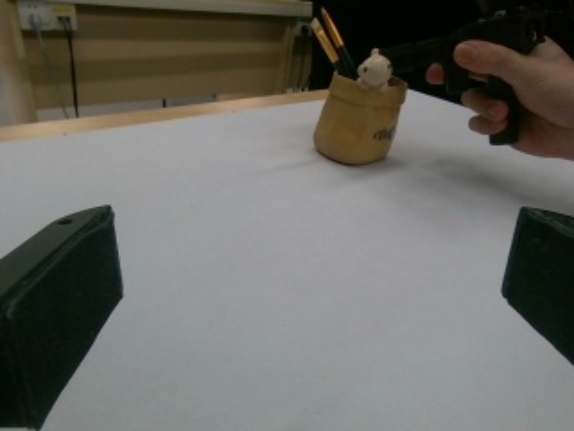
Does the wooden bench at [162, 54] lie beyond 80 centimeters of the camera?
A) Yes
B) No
A
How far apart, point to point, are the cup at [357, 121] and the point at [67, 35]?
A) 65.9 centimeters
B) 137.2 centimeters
B
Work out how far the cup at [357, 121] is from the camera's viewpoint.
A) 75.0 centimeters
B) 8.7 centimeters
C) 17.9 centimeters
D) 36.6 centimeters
D
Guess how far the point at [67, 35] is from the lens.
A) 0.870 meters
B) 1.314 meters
B
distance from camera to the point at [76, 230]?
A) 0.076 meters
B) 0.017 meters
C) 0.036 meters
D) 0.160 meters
A
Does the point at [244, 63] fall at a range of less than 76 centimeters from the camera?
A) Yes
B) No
B
